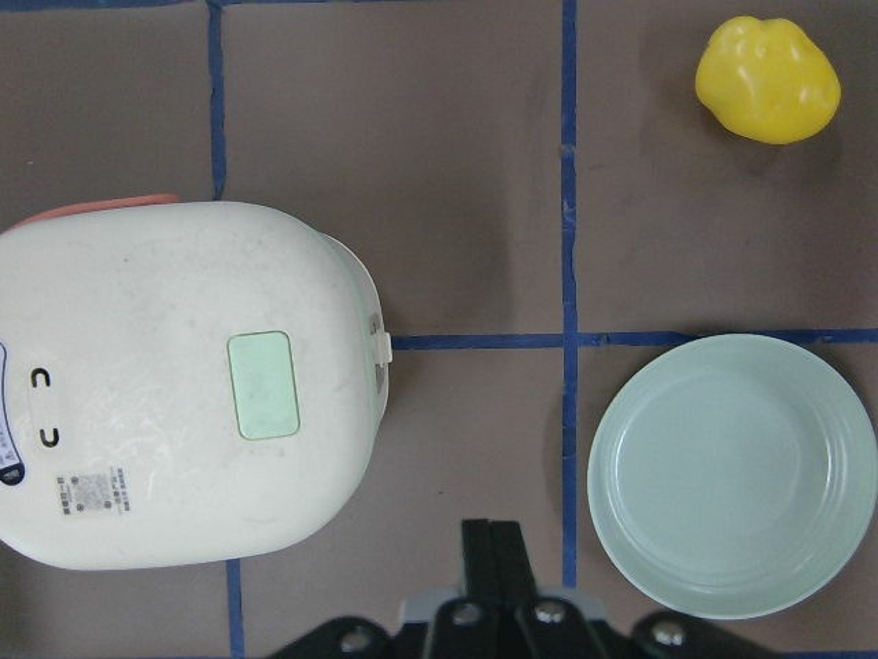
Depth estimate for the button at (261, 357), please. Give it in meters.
Approximately 0.267 m.
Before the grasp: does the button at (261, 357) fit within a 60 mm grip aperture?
Yes
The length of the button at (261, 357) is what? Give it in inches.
I'd guess 1.7 in.
